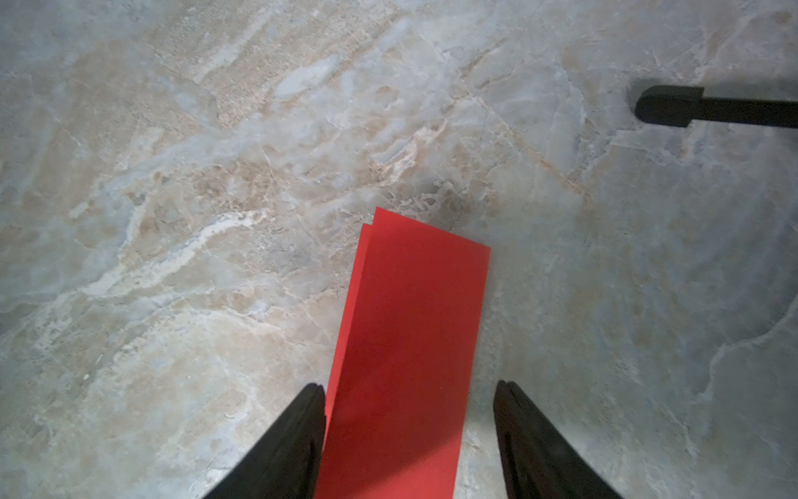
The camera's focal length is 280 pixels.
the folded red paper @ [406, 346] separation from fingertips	1.9 cm
